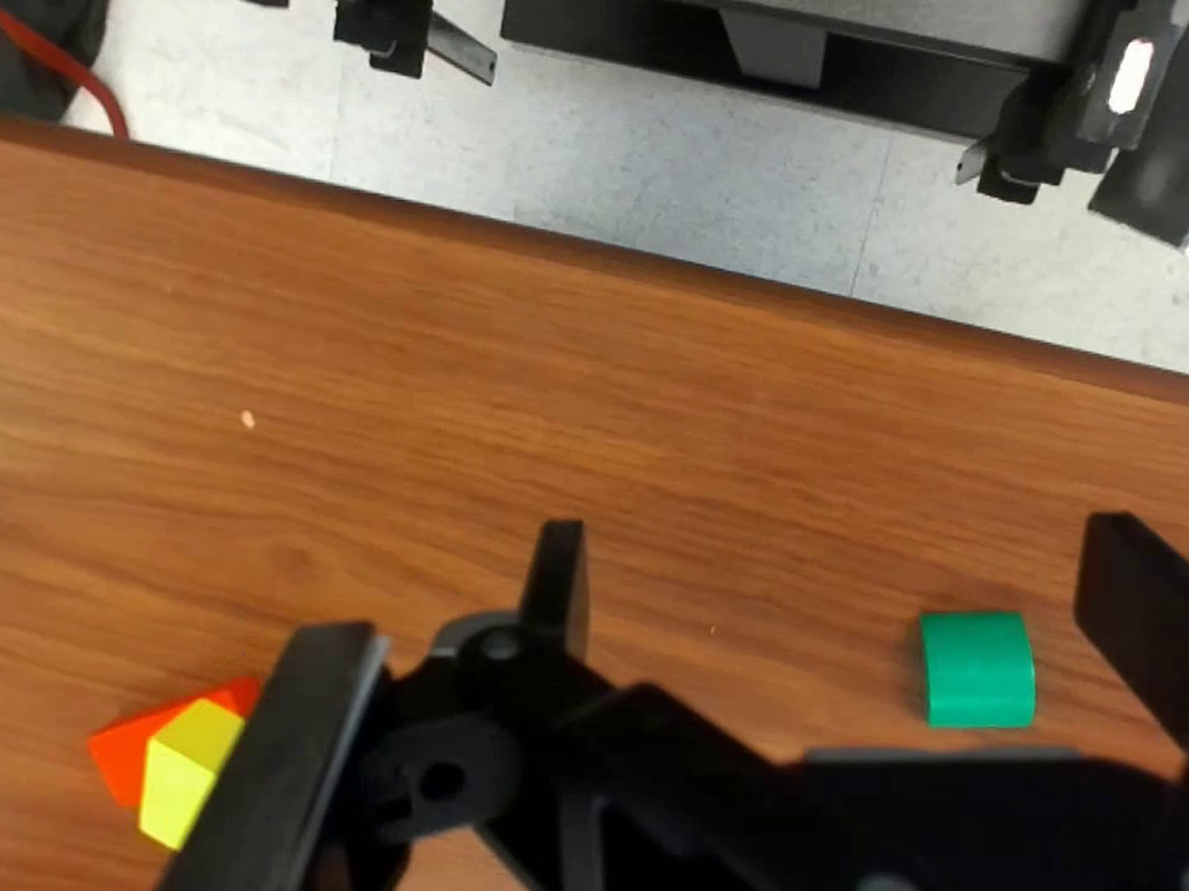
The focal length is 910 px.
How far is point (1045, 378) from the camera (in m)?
0.27
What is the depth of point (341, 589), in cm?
30.6
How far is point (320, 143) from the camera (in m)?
1.12
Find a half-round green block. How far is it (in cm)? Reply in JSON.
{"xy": [978, 644], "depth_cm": 27.4}
